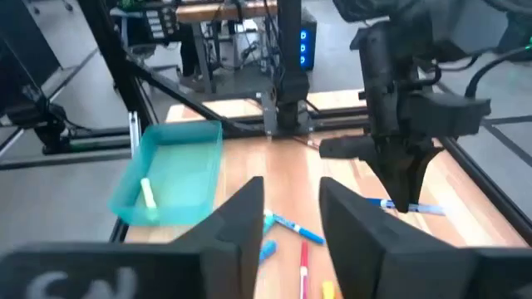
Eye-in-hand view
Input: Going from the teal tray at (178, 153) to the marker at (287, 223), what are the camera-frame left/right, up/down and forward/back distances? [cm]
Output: 26.1 centimeters to the right; 12.9 centimeters down; 17.5 centimeters back
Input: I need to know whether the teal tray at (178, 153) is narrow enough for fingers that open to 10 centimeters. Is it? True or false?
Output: false
